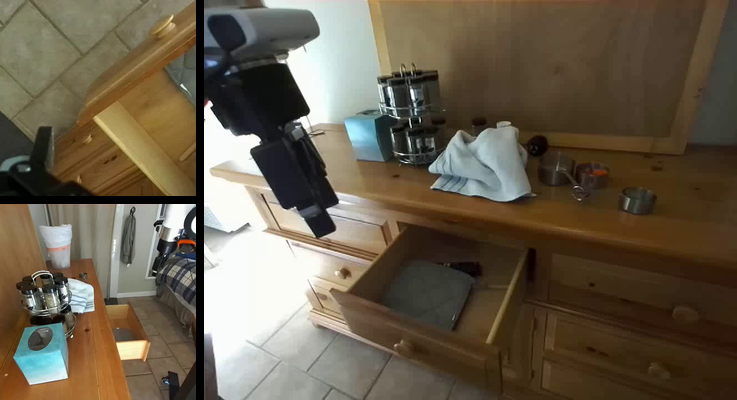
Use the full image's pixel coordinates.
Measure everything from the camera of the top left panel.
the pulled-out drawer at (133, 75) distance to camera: 0.449 meters
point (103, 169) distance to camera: 0.868 meters
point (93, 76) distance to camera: 1.256 meters
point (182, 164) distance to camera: 0.640 meters
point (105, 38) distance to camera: 1.174 meters
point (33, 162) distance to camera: 0.120 meters
